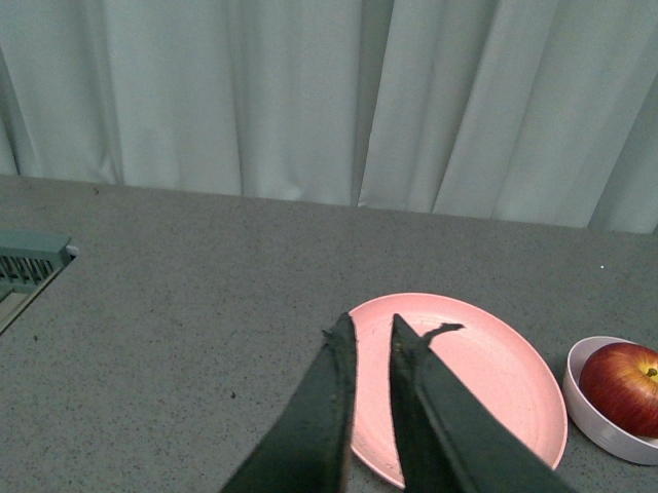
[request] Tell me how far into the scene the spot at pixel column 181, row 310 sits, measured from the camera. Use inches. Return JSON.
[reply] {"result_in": 18.5}
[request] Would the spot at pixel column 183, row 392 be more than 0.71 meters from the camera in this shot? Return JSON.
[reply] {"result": false}
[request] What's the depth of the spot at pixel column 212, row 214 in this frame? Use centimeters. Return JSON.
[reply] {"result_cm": 64.2}
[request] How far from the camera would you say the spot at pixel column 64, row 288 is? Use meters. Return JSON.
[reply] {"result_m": 0.492}
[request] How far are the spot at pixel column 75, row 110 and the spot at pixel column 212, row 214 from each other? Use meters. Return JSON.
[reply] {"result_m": 0.270}
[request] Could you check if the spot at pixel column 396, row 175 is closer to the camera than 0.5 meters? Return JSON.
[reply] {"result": false}
